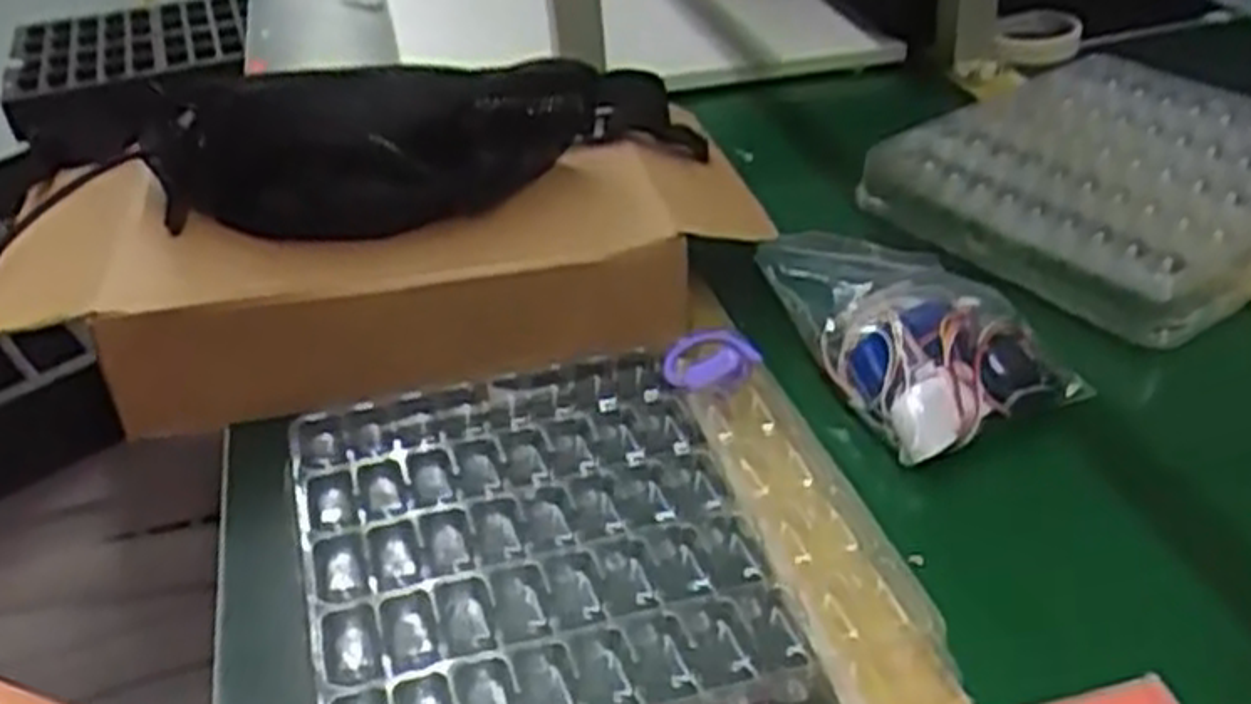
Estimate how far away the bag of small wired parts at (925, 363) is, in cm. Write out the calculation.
Edge pixels: (757, 250), (1094, 393)
Actual span ≈ 20.9 cm
Span in pixels = √((1094 - 757)² + (393 - 250)²) = 366 px
Focal length ≈ 1190 px
Depth = focal length × actual span / span in pixels = 1190 × 20.9 / 366 = 68.0 cm
